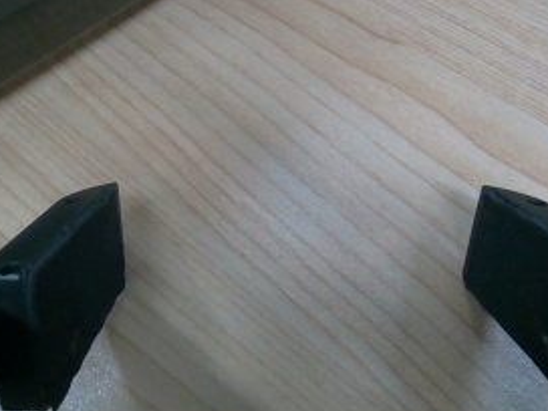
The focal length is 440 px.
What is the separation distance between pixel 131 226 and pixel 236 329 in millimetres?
36

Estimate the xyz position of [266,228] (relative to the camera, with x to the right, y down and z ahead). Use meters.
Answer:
(-0.002, 0.006, 0.107)

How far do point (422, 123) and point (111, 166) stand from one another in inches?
3.35

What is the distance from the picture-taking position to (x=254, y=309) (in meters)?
0.098

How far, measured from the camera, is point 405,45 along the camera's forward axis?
0.136m

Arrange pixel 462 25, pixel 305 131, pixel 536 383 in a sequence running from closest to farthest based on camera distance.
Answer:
pixel 536 383
pixel 305 131
pixel 462 25

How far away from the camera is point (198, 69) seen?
5.06 inches

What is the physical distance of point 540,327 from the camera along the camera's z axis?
2.89 inches

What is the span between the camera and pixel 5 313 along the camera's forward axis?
0.058 m

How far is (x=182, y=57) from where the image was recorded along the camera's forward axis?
13.0cm

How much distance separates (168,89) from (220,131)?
0.022 metres

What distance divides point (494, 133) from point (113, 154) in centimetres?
10.4

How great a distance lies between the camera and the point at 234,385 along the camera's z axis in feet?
0.300

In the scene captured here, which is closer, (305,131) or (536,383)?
(536,383)

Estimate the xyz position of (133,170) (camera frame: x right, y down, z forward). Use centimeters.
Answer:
(-3.7, -0.9, 11.3)

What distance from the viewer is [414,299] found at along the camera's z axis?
0.101 m

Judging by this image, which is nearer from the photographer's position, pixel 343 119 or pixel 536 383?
pixel 536 383

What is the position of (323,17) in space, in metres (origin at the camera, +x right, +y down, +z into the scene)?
(0.016, -0.061, 0.140)

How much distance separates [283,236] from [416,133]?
48 mm

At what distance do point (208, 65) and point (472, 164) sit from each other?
7.9 cm

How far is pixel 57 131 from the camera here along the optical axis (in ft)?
0.383

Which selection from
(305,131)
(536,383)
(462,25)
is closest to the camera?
(536,383)

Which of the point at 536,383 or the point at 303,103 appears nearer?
the point at 536,383
